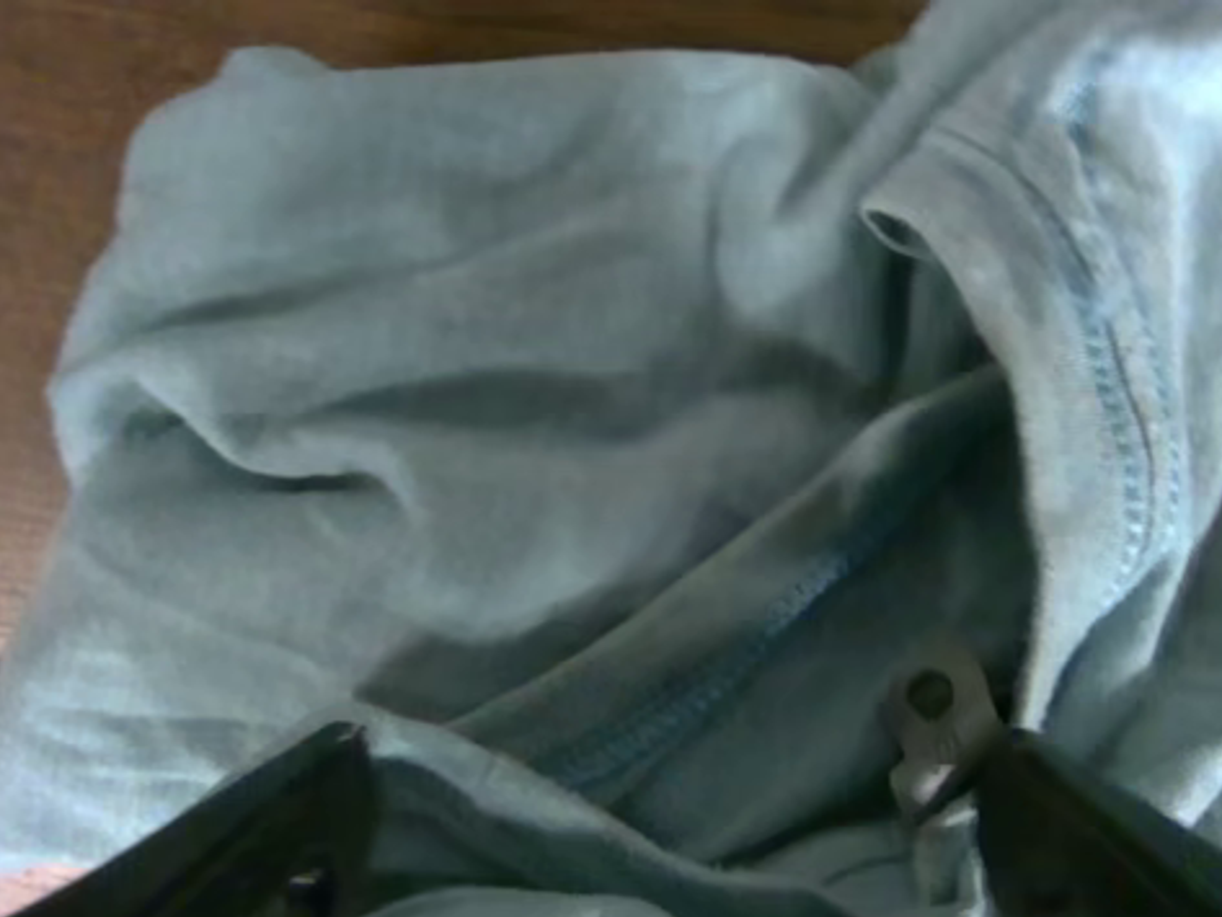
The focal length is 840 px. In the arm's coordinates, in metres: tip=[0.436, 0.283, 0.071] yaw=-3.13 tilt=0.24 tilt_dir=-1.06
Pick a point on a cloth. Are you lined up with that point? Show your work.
Cloth: pixel (644, 378)
Going straight down, the gripper lands at: (688, 697)
Error right in the picture: about -0.009 m
Error up in the picture: about 0.040 m
Picture right, in the arm's axes = (cos(yaw), sin(yaw)) = (cos(-3.13), sin(-3.13)) = (-1.000, -0.012)
Picture up, in the arm's axes = (-sin(yaw), cos(yaw)) = (0.012, -1.000)
Move = error right * picture right + error up * picture up = -0.009 * (-1.000, -0.012) + 0.040 * (0.012, -1.000) = (0.009, -0.040) m
Goal = tip + move = (0.436, 0.283) + (0.009, -0.040) = (0.445, 0.243) m
Distance to move = sqrt(0.009^2 + (-0.040)^2) = 0.041 m
Lined up (within 0.02 m)? 0.041 >= 0.02, so no
